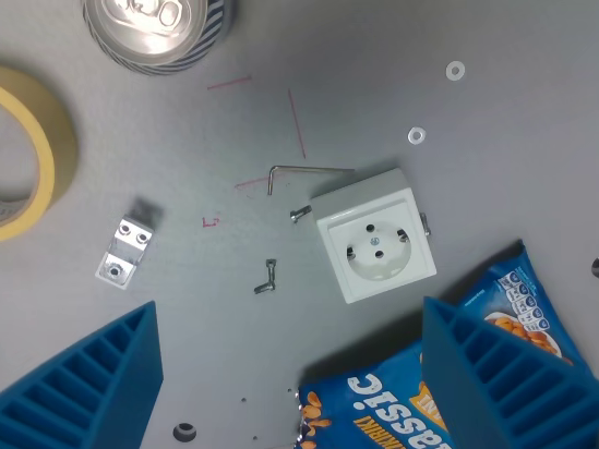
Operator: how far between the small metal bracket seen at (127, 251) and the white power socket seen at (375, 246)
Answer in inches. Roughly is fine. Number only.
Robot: 6
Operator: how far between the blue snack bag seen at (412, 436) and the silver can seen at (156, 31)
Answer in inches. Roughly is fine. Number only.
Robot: 13
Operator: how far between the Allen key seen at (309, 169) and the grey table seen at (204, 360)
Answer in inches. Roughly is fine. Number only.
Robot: 7
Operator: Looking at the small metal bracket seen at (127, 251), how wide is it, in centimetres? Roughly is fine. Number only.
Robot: 2
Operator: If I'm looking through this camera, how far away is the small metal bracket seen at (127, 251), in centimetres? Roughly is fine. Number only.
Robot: 44
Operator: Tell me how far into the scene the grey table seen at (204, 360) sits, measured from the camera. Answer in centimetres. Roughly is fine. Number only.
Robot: 50
